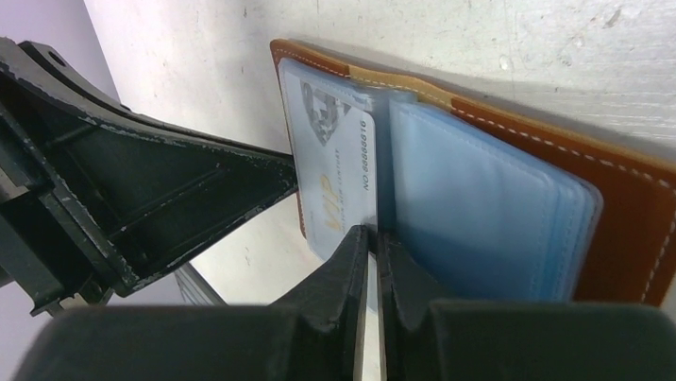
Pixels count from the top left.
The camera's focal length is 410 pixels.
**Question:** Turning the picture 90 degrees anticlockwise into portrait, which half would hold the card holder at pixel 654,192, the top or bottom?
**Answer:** top

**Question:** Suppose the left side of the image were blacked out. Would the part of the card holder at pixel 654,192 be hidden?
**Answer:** no

